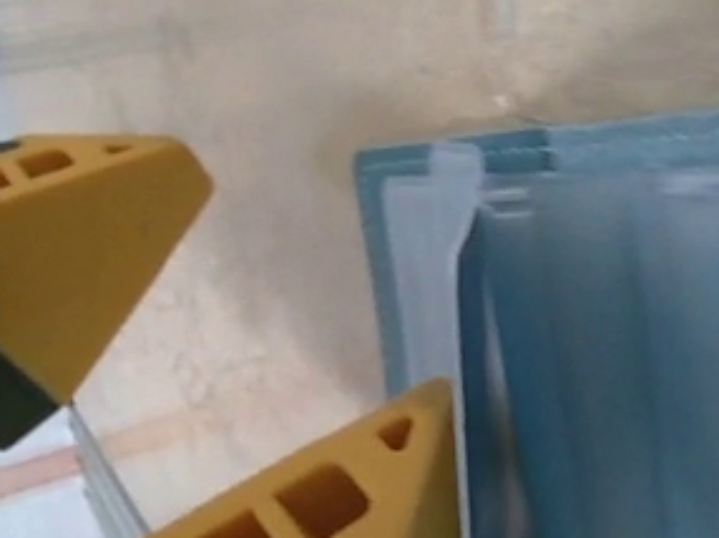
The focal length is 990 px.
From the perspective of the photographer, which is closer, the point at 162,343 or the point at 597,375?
the point at 597,375

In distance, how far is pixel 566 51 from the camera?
11.7cm

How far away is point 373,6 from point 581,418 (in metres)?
0.075

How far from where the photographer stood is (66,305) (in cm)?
21.6

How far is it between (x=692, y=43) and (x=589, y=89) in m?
0.018

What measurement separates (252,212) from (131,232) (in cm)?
3.4

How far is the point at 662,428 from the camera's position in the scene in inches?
4.51

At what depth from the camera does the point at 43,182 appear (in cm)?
20.3

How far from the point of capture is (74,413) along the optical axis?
0.708m

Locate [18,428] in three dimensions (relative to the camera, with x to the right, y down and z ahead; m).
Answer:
(-0.074, 0.035, 0.223)

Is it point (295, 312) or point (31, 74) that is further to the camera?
point (31, 74)

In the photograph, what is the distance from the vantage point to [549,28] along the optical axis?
11.9 cm

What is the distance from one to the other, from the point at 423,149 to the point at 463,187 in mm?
17

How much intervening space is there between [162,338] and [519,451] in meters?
0.264

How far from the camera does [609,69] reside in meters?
0.110

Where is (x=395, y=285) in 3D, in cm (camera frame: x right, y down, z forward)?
(0.7, 0.3, 17.1)

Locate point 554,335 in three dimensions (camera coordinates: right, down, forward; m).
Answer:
(0.025, 0.008, 0.124)

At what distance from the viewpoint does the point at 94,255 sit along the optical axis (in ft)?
0.704

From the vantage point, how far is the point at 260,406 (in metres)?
0.274

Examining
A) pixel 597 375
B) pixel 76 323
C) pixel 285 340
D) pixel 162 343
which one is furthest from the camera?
pixel 162 343

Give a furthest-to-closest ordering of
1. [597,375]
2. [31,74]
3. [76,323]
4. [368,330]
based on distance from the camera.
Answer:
[31,74] → [76,323] → [368,330] → [597,375]

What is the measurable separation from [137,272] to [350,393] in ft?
0.178

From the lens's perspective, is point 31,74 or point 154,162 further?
point 31,74
